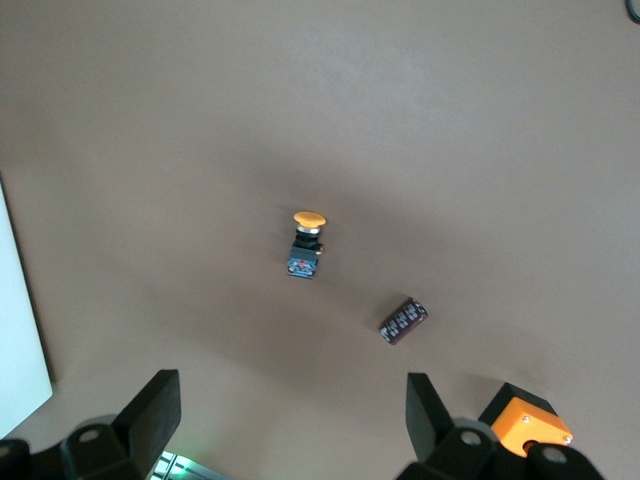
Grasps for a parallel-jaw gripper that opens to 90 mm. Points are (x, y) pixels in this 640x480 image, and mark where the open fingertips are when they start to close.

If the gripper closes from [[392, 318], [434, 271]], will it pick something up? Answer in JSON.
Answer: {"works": false, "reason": "finger_hits_object"}

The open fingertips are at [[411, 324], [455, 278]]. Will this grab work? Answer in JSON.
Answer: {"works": false, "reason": "finger_hits_object"}

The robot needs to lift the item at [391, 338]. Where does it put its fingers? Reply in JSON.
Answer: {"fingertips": [[388, 306], [414, 331]]}

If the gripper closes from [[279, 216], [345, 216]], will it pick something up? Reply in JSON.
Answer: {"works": true}

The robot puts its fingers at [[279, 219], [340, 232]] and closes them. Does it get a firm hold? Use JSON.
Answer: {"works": true}

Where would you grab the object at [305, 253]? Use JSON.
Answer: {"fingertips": [[285, 239], [330, 247]]}

